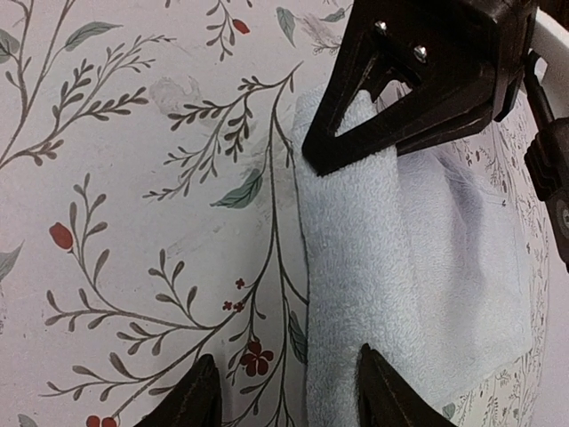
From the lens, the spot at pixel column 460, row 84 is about 8cm away.
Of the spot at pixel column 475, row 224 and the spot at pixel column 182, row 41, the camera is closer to the spot at pixel column 182, row 41.
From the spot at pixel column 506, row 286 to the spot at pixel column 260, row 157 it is 24cm.
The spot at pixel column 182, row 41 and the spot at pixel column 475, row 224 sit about 23cm from each other.
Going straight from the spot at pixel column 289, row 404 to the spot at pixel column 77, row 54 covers 18cm.
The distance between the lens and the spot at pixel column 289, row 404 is 12cm.
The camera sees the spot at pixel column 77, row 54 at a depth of 10cm.
